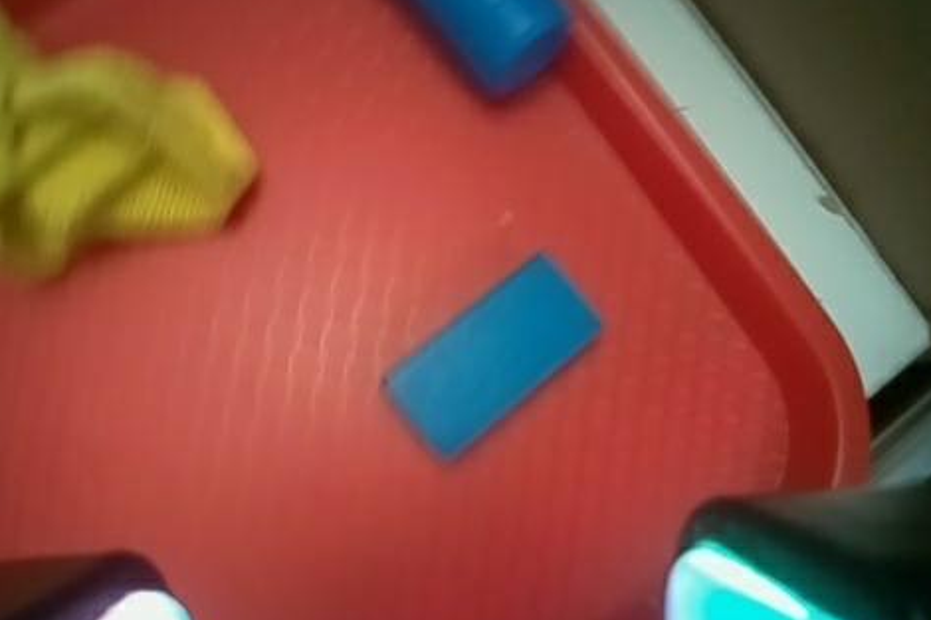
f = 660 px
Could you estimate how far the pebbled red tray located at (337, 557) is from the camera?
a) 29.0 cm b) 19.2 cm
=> b) 19.2 cm
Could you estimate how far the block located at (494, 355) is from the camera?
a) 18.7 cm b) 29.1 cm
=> a) 18.7 cm
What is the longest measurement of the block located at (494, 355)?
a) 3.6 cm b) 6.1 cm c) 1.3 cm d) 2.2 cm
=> b) 6.1 cm
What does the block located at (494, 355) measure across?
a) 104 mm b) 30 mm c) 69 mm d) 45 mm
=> b) 30 mm
